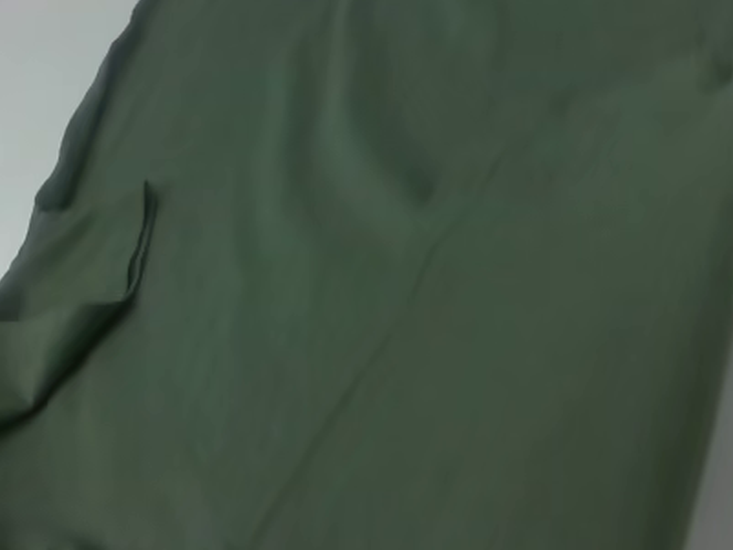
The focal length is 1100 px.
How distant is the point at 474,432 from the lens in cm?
33.9

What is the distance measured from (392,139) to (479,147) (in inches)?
1.67

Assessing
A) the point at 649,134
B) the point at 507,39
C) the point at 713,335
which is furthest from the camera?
the point at 507,39

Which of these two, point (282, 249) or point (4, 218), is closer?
point (282, 249)

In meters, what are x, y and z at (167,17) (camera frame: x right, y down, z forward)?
(-0.123, -0.160, 0.681)

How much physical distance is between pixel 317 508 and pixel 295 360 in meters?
0.067

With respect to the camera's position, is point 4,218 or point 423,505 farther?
point 4,218

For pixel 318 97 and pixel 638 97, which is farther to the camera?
pixel 318 97

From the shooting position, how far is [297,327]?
419 millimetres

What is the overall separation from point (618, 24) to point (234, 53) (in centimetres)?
24.2

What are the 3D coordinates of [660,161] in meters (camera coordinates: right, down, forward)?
(0.093, -0.036, 0.360)

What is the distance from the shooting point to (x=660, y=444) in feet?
1.017

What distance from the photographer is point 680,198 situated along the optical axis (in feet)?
1.136

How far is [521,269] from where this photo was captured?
36.7 cm

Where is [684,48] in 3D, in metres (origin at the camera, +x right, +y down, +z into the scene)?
(0.104, -0.075, 0.376)

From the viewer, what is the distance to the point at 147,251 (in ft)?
1.711

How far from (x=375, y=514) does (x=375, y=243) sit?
11.2 centimetres

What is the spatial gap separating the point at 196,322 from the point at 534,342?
170 mm

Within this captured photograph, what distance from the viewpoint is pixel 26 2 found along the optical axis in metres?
0.930

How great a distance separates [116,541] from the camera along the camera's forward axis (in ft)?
1.356

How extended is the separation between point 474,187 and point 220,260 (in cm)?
13.0

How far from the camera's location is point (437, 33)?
18.29 inches

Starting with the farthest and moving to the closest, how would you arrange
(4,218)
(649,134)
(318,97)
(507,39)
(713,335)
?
(4,218), (318,97), (507,39), (649,134), (713,335)
